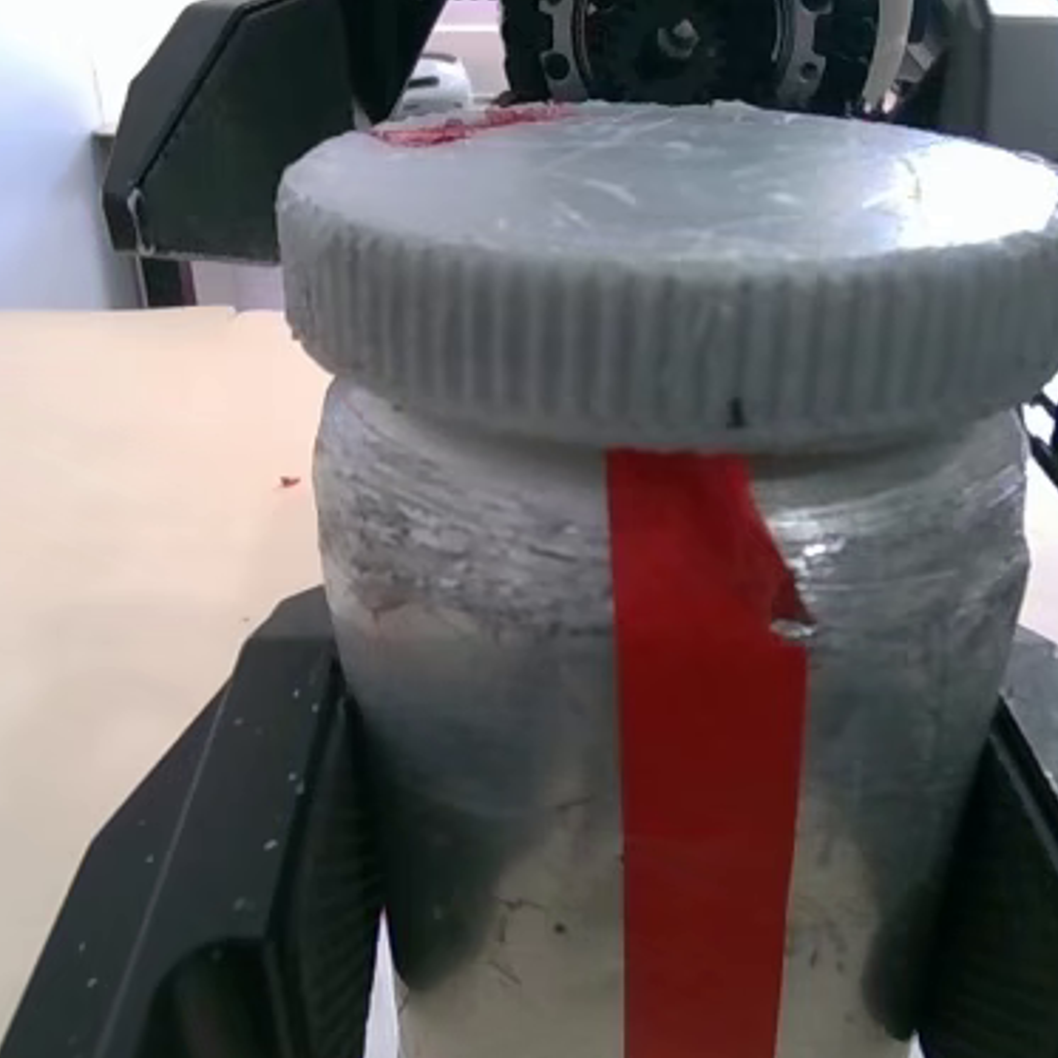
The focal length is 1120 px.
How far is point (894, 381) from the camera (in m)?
0.056
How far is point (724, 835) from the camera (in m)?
0.063
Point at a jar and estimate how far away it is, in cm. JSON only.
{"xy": [662, 1022], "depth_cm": 7.0}
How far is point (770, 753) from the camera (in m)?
0.061
